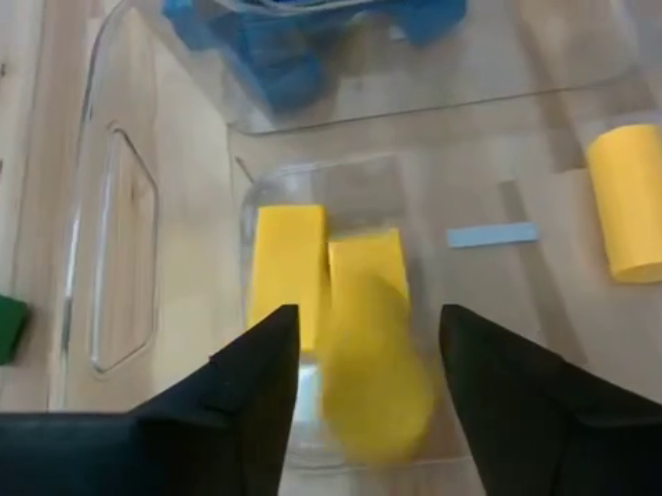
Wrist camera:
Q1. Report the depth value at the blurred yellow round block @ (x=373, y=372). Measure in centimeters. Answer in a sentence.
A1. The blurred yellow round block @ (x=373, y=372) sits about 16.4cm away.

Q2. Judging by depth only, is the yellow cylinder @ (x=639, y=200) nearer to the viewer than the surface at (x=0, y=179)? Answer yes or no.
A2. yes

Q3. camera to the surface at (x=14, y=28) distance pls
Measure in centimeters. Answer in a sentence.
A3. The depth is 30.4cm.

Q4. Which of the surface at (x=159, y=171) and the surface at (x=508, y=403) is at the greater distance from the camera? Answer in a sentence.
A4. The surface at (x=159, y=171) sits farther back.

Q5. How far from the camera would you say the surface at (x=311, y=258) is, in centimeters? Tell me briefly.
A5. 18.5cm, roughly.

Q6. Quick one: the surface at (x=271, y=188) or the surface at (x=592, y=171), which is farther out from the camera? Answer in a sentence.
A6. The surface at (x=271, y=188) is further away.

